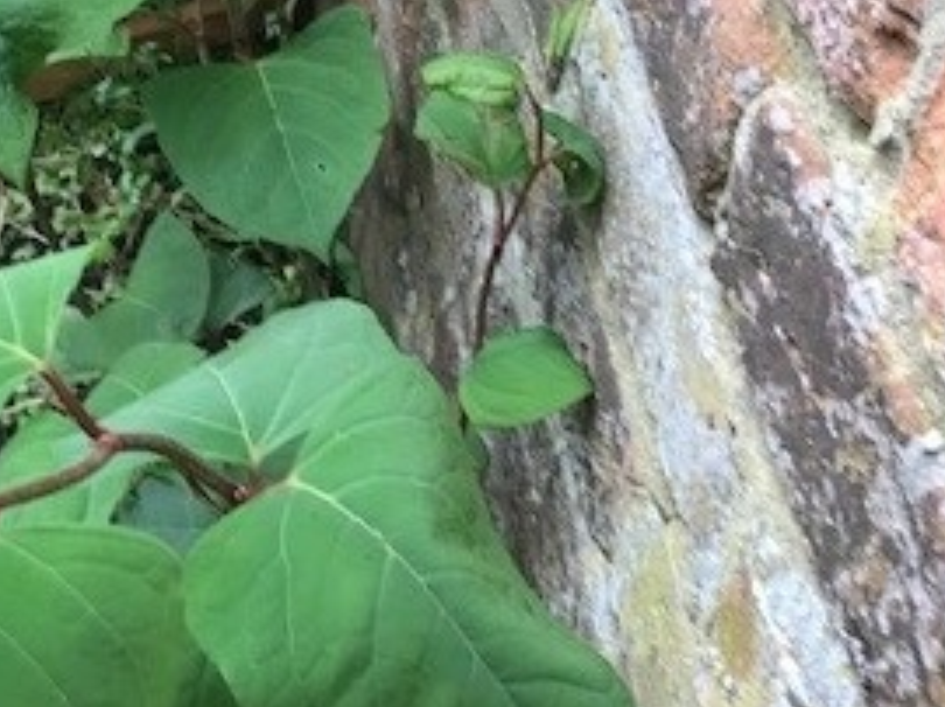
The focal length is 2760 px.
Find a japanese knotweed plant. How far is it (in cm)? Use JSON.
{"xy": [512, 169], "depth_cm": 76.6}
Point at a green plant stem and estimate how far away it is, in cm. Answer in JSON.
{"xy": [92, 467], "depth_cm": 63.9}
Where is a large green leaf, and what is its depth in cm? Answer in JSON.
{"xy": [379, 589], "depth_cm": 62.8}
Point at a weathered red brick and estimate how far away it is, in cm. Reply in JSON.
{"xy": [869, 502], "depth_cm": 59.8}
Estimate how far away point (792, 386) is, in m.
0.630
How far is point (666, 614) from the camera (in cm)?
71.8
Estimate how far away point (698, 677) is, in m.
0.697
